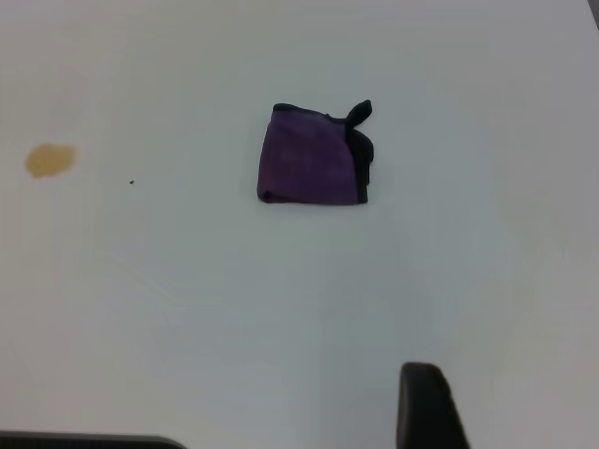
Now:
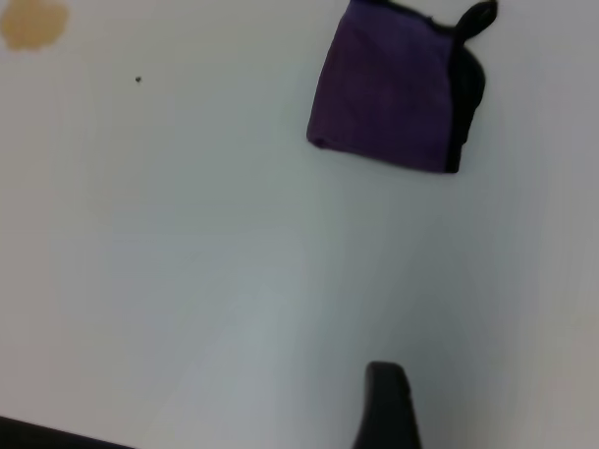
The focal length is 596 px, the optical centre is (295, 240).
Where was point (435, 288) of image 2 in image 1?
[370, 276]
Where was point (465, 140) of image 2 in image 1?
[368, 183]
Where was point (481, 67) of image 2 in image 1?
[369, 139]
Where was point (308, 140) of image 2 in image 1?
[259, 197]
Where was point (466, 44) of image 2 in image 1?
[355, 128]
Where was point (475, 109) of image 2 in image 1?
[370, 164]
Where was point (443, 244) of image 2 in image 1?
[369, 247]
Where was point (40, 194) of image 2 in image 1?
[64, 263]
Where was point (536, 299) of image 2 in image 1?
[445, 271]
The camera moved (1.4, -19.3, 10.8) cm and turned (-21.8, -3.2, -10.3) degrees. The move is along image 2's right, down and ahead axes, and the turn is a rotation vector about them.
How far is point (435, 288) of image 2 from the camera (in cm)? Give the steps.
Match in image 1: (370, 276)
Lens distortion: small
Corrected for the turn = (370, 276) rotated by (21.8, 3.2, 10.3) degrees = (422, 60)
Shift in y = 60 − 288 = -228 px
Pixels from centre = 60 − 240 = -180 px
Depth = (focal length × move down − pixels from centre × move ahead) ÷ shift = (596 × (-19.3) − (-180) × 10.8) ÷ (-228) = (-11502.8 − (-1944)) ÷ (-228) = -9558.8 ÷ (-228) = 41.9 cm
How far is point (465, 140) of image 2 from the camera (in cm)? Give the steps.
Match in image 1: (368, 183)
Lens distortion: small
Corrected for the turn = (368, 183) rotated by (21.8, 3.2, 10.3) degrees = (445, -48)
Shift in y = -48 − 140 = -188 px
Pixels from centre = -48 − 240 = -288 px
Depth = (focal length × move down − pixels from centre × move ahead) ÷ shift = (596 × (-19.3) − (-288) × 10.8) ÷ (-188) = (-11502.8 − (-3110.4)) ÷ (-188) = -8392.4 ÷ (-188) = 44.6 cm
